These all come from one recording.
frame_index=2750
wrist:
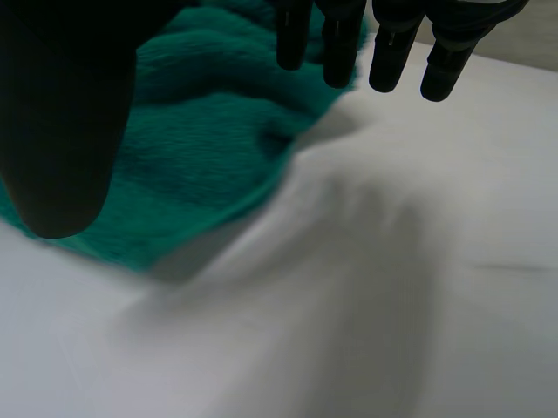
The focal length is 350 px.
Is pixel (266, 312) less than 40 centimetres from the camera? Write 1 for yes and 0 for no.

1

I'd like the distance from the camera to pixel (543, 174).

25 centimetres

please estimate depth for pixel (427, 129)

30 centimetres

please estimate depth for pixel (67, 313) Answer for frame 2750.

15 centimetres

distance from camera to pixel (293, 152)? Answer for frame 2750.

26 centimetres

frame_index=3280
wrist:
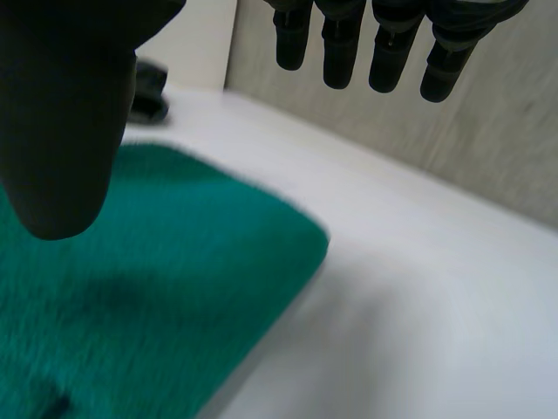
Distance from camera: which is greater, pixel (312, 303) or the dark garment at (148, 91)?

The dark garment at (148, 91)

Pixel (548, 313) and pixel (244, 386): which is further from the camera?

Pixel (548, 313)

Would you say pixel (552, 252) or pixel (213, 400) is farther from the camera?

Pixel (552, 252)

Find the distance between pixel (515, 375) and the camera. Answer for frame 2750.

13 centimetres

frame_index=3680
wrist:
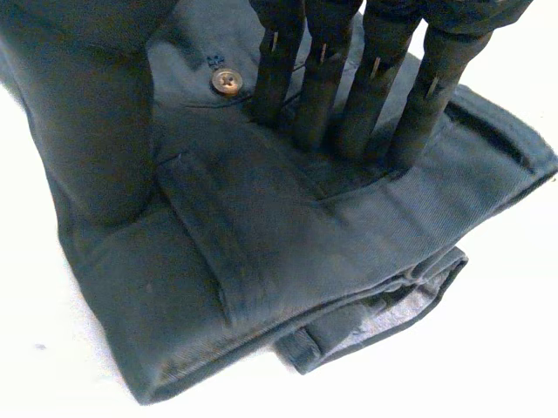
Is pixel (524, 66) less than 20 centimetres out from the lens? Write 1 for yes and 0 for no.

0

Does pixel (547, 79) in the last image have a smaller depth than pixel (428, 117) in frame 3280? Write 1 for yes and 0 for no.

1

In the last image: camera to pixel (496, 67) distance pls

53 centimetres

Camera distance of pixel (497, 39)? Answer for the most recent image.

53 centimetres

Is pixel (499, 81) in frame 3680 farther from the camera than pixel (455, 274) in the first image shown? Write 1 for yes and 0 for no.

1

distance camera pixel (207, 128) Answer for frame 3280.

54 centimetres

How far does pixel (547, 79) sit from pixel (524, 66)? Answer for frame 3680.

4 centimetres

